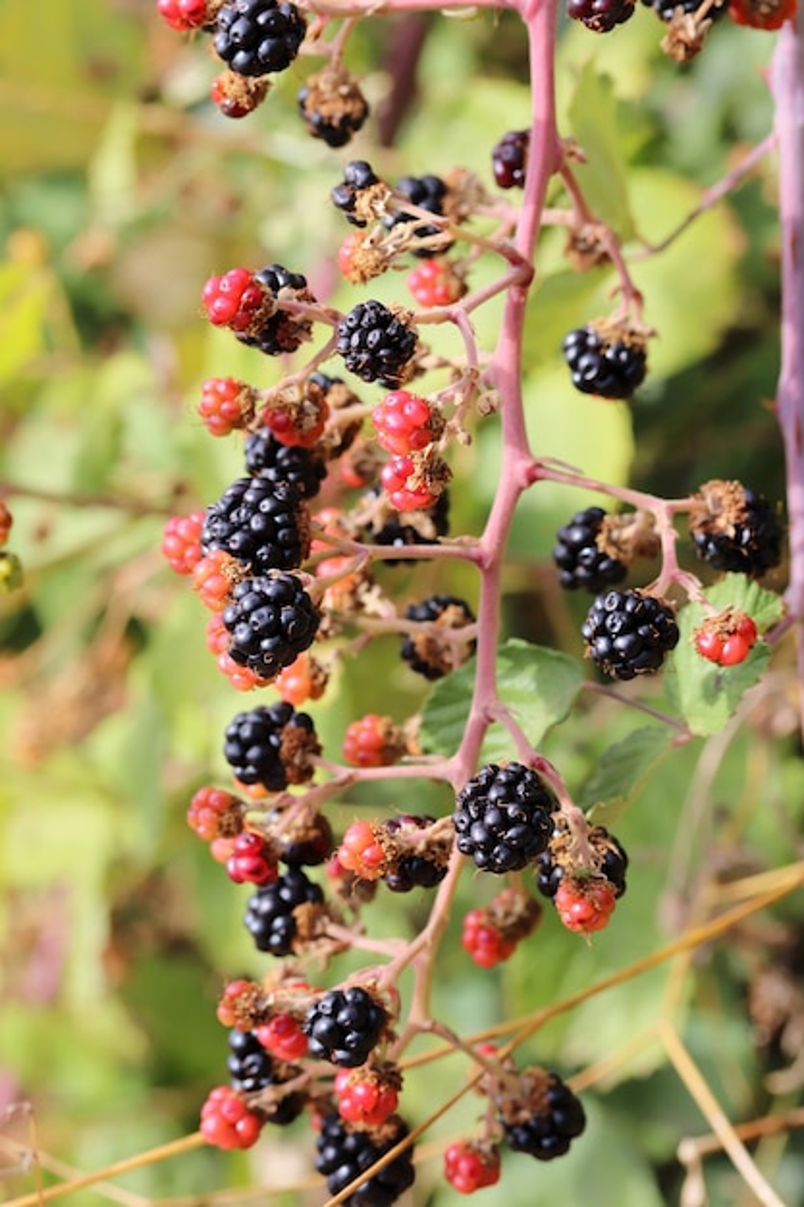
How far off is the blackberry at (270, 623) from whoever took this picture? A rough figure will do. ~0.34 m
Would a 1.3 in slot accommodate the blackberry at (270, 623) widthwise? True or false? True
